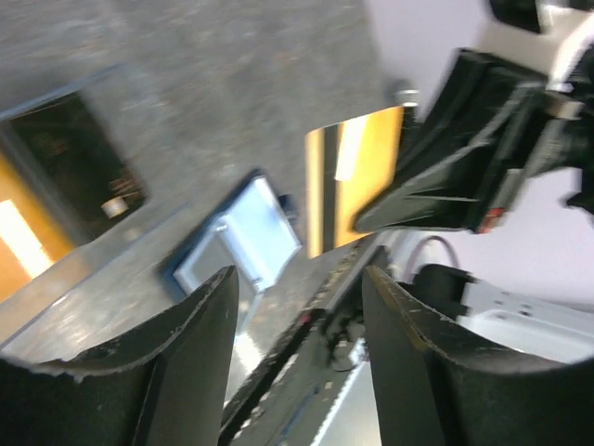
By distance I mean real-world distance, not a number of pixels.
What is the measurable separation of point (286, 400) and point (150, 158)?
29.9 centimetres

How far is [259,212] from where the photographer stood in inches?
15.86

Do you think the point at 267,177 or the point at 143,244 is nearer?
the point at 143,244

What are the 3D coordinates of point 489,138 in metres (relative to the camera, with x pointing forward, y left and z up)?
(0.232, -0.113, 0.049)

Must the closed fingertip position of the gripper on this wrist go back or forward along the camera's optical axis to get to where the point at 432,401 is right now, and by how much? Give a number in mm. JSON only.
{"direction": "back", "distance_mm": 82}

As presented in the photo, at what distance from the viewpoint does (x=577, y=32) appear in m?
0.209

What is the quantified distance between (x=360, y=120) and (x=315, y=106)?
12.62 inches

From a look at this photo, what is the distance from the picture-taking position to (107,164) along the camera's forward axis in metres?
0.277

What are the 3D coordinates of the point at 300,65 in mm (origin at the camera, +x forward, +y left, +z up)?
(484, -4, 189)

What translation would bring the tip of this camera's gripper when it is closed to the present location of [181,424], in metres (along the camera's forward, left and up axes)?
(-0.071, 0.024, -0.020)

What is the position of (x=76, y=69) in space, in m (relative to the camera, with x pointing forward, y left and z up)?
(0.280, 0.152, 0.106)

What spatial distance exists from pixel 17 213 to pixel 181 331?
0.216 meters

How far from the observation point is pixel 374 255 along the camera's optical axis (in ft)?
2.016

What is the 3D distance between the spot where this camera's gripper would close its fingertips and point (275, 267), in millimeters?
275

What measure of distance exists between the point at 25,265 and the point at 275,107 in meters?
0.287

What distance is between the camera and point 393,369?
95 millimetres

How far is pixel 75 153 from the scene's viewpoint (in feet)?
0.860

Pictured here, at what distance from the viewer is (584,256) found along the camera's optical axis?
2.204ft

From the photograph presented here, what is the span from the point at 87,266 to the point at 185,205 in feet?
0.310

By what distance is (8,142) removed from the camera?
0.238 m

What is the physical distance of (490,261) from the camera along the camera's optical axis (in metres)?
0.773

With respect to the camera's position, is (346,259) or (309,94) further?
(346,259)

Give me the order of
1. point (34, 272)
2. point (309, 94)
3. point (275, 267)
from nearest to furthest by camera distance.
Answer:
point (34, 272), point (275, 267), point (309, 94)

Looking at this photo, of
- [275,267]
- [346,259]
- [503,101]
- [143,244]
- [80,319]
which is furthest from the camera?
[346,259]

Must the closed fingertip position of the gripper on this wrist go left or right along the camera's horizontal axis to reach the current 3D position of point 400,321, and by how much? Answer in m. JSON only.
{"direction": "right", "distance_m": 0.022}

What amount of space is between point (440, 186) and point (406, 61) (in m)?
0.479

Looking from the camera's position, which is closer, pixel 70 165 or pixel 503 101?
pixel 503 101
